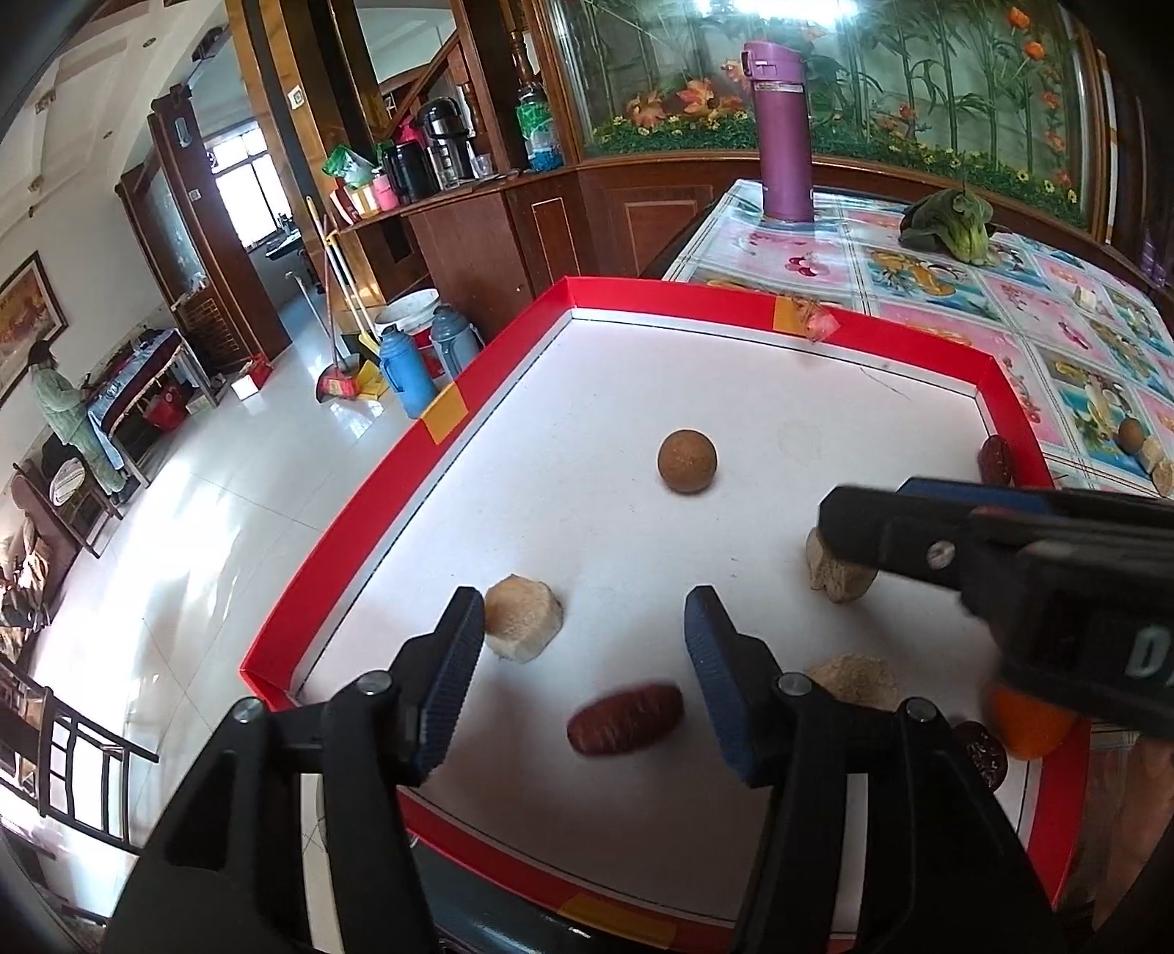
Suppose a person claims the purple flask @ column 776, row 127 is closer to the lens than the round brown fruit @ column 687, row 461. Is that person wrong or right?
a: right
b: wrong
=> b
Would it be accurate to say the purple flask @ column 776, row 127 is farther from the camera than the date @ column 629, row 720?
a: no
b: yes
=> b
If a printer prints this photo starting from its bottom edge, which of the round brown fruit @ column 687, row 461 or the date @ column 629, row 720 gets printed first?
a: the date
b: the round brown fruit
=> a
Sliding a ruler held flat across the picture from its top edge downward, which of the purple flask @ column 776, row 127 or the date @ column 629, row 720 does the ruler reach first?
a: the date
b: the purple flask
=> b
